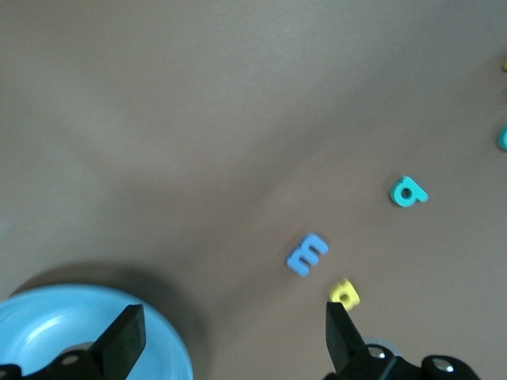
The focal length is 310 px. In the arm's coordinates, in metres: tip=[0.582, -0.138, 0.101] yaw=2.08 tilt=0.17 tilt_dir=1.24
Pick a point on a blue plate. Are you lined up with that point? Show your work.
Blue plate: at (47, 324)
Spot straight below the gripper: (229, 236)
Offset right in the picture ~ -0.162 m
Offset up in the picture ~ -0.068 m
Picture right, in the arm's axes = (cos(yaw), sin(yaw)) = (cos(2.08), sin(2.08)) = (-0.487, 0.873)
Picture up, in the arm's axes = (-sin(yaw), cos(yaw)) = (-0.873, -0.487)
Move = offset right * picture right + offset up * picture up = -0.162 * (-0.487, 0.873) + (-0.068) * (-0.873, -0.487) = (0.138, -0.108) m
Goal = tip + move = (0.582, -0.138) + (0.138, -0.108) = (0.720, -0.246) m
Length of the move = sqrt(0.138**2 + (-0.108)**2) = 0.175 m
Lined up (within 0.02 m)? 0.175 >= 0.02, so no
